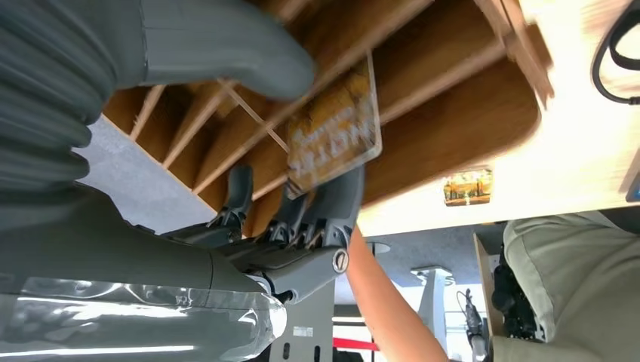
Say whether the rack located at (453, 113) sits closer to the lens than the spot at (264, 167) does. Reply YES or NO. YES.
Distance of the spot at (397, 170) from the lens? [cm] Approximately 18.0 cm.
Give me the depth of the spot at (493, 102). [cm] Approximately 15.0 cm.
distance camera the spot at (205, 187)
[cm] Approximately 23.7 cm.
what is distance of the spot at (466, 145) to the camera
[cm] Approximately 15.2 cm.
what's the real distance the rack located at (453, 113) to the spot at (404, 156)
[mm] Approximately 33 mm.
